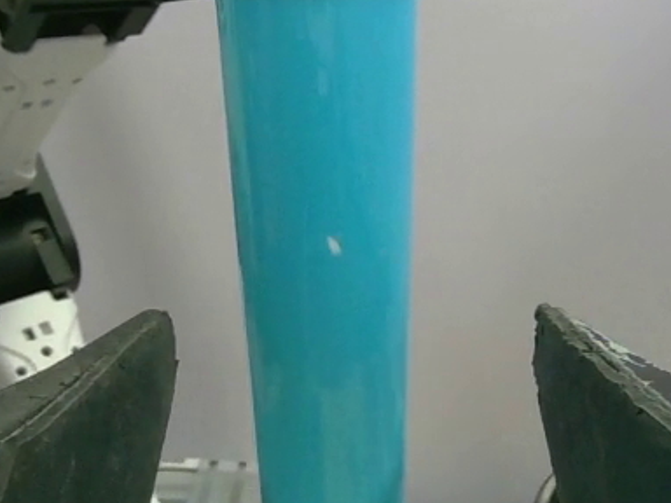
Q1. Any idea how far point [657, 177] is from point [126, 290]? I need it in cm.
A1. Roughly 48.5 centimeters in a straight line.

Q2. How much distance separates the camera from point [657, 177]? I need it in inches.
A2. It's 25.2 inches away.

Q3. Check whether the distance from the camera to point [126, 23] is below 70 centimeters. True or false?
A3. true

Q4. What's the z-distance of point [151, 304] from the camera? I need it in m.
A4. 0.713 meters.

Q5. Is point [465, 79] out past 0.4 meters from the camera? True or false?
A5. true

